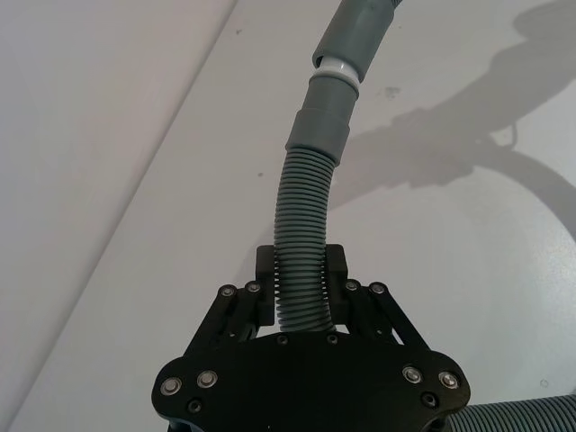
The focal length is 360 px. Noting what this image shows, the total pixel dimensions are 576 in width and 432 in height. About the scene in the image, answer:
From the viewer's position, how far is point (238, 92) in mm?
450

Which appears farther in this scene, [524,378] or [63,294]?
[63,294]

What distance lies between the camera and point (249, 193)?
1.246 feet

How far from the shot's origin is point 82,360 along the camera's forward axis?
339 millimetres

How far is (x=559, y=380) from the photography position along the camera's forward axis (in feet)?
0.769

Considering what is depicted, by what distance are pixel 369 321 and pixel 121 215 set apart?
366mm

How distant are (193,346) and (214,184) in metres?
0.292

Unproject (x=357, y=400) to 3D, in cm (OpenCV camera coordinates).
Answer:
(1.9, 4.8, 9.3)

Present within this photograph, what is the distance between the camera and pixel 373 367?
0.102 metres

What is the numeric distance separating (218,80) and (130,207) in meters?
0.201

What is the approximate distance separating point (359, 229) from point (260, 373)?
0.236 m

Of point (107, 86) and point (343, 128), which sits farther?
point (107, 86)

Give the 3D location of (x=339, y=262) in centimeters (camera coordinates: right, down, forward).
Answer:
(2.3, 2.0, 15.6)

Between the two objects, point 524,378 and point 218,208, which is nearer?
point 524,378

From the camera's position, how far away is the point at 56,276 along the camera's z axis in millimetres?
354

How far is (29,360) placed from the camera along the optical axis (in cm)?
34.4

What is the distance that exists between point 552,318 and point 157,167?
40.7cm

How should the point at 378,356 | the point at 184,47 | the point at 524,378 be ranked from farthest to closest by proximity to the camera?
the point at 184,47 > the point at 524,378 > the point at 378,356

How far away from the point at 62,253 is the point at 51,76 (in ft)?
0.553

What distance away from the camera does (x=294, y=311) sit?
15.2cm

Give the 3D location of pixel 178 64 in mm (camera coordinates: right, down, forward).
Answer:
(-141, -199, 458)

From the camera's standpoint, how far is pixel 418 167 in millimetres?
328

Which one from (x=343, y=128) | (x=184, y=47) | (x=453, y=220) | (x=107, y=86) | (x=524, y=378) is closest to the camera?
(x=343, y=128)
